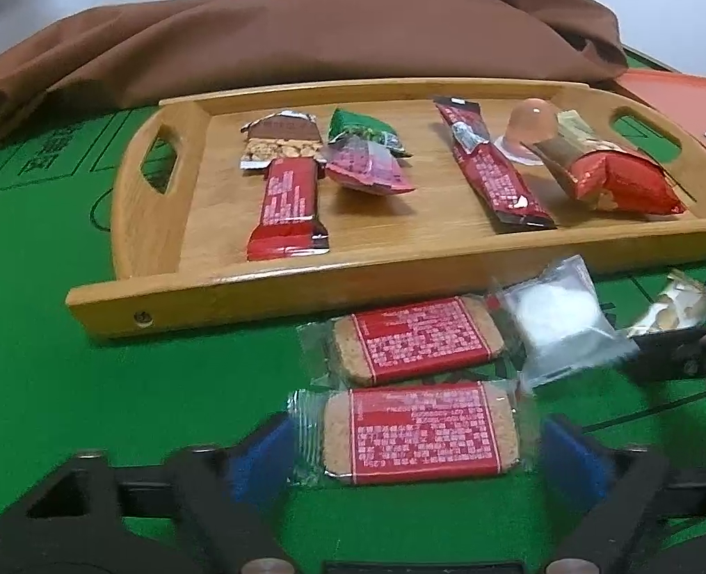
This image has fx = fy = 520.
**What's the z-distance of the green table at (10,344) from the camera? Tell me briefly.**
The depth of the green table at (10,344) is 21.1 cm.

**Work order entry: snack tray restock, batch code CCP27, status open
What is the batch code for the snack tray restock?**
CCP27

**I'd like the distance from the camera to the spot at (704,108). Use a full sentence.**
Relative to the camera, the spot at (704,108) sits at a depth of 47.8 cm.

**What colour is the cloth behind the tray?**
Brown

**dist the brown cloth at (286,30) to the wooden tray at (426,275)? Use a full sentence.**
The distance separating the brown cloth at (286,30) and the wooden tray at (426,275) is roughly 36.1 cm.

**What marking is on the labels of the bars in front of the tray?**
Rows of pale printed text

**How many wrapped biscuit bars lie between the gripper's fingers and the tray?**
Two

